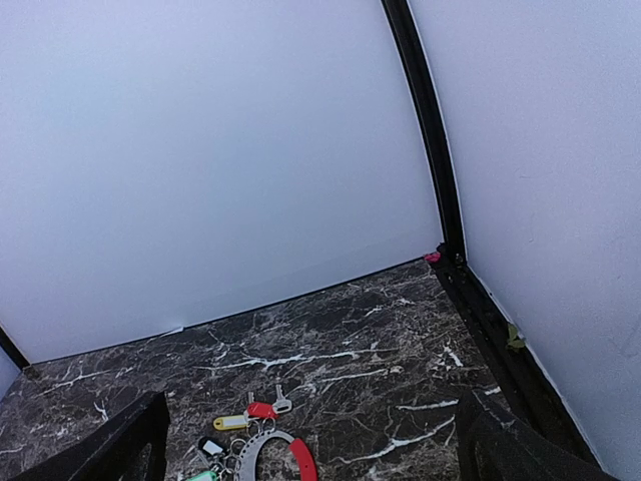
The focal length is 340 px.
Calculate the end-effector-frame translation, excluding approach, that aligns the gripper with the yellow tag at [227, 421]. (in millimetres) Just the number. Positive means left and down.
[107, 288]
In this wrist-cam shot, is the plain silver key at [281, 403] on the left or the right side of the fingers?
left
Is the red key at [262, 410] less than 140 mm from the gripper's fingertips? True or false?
false
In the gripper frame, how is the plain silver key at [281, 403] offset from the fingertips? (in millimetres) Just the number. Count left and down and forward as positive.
[38, 268, 210]
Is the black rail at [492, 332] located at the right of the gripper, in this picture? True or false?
true
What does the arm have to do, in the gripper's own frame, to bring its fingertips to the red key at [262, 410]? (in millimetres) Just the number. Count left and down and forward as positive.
[62, 277, 204]
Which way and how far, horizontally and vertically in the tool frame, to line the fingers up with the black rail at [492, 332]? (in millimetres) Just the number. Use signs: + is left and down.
[-238, 193]
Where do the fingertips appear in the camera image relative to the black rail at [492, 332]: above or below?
below
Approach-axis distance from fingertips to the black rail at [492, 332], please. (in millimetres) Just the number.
248
